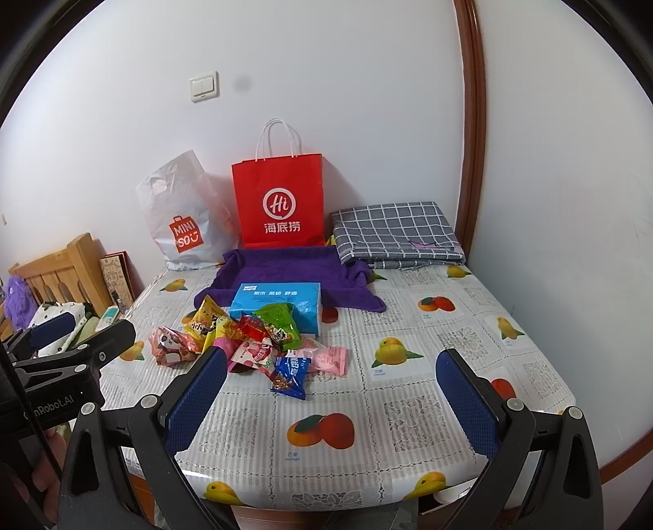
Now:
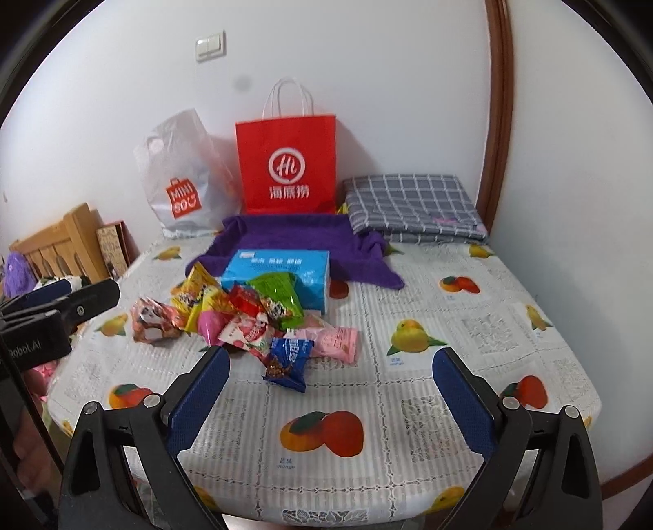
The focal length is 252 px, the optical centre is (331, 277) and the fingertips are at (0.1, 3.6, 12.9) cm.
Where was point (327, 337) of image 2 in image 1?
[321, 355]
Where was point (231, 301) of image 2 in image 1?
[240, 329]
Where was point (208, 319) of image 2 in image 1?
[222, 344]
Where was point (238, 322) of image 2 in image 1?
[247, 346]
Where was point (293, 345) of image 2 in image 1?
[294, 363]
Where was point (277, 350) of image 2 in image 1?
[281, 367]
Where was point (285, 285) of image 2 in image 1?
[285, 314]
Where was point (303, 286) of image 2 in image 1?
[299, 314]
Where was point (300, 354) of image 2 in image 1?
[300, 369]
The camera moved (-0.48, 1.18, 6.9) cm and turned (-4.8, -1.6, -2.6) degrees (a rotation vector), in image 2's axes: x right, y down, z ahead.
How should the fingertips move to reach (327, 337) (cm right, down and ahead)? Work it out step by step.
Same point in image 1: (321, 355)
Lens distortion: small
With the camera's turn undone = (321, 355) rotated by (4.8, 1.6, 2.6) degrees = (325, 332)
Parallax in y = 332 − 337 = -5 px, too small to triangulate
Depth by eye ≈ 29.5 cm
Right of the camera ≈ -0.5 cm
Down from the camera ≈ 7.2 cm
From the fingertips = (right, down, depth) − fingertips = (-0.5, 7.2, 29.5) − (0.1, 3.6, 12.9) = (-0.6, 3.6, 16.6) cm
Between the fingers? no
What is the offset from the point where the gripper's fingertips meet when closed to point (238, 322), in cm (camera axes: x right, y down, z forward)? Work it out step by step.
Same point in image 1: (247, 346)
Lens distortion: too large to triangulate
Depth by eye ≈ 30.3 cm
Right of the camera ≈ -11.9 cm
Down from the camera ≈ 5.8 cm
From the fingertips = (right, down, depth) − fingertips = (-11.9, 5.8, 30.3) − (0.1, 3.6, 12.9) = (-12.0, 2.2, 17.4) cm
Between the fingers? no
